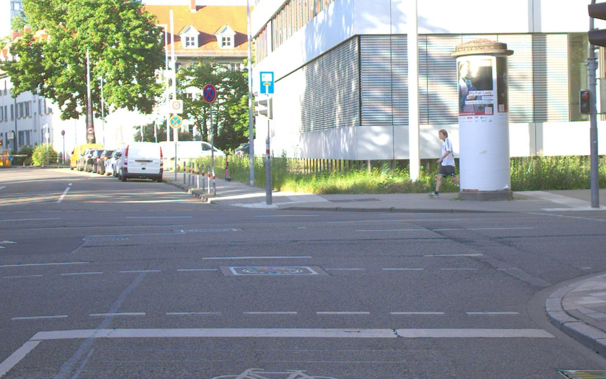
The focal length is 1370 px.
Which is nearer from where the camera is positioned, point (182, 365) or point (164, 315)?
point (182, 365)

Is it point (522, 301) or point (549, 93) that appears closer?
point (522, 301)

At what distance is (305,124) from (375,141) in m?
22.3

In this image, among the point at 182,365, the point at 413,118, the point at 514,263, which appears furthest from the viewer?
the point at 413,118

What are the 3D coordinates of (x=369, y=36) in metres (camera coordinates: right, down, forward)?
(2.30, -5.24, 47.35)

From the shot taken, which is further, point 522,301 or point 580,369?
point 522,301

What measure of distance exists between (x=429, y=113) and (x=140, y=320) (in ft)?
103

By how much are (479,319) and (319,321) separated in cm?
148

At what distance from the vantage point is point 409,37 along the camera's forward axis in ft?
154

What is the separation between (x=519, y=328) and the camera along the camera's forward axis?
39.3ft

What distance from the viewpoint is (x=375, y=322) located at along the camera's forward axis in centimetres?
1235

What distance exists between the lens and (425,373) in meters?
9.62

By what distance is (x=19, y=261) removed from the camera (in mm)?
19026

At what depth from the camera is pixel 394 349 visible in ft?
35.2

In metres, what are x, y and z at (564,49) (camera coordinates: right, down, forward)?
(9.07, -4.84, 47.57)

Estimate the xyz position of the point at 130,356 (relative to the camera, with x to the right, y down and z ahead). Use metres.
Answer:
(-1.28, 1.22, 10.17)

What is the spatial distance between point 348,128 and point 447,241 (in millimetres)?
30909

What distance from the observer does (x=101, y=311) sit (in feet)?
42.6

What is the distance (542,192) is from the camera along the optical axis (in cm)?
3841

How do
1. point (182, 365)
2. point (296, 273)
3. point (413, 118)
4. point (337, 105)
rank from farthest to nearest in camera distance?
point (337, 105)
point (413, 118)
point (296, 273)
point (182, 365)

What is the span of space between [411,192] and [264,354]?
2962 centimetres

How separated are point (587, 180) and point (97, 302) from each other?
28.7 meters

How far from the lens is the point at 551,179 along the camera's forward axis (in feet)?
131
